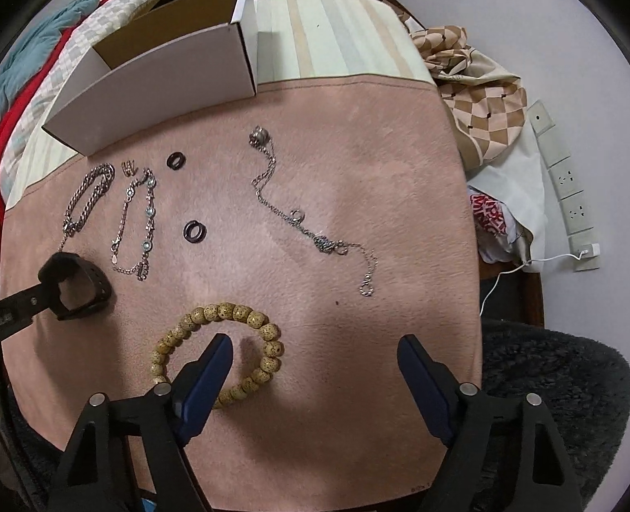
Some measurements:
* **camera-to-open white box at (161, 79) distance (cm):** 11.4
* **line length pixel (278, 333) to the open white box at (161, 79) (cm):** 18.2
* **pixel (357, 368) camera range (cm):** 12.7
* **pixel (355, 97) minus pixel (278, 333) depth (cm):** 2.7
* **depth separation pixel (210, 372) to pixel (412, 231) (cm):** 5.9
* **relative depth pixel (177, 137) wrt pixel (121, 355) (cm):** 2.6
* **range pixel (210, 372) to pixel (355, 97) (cm):** 19.0
* **spatial distance pixel (412, 231) to pixel (357, 368) (cm):** 8.5
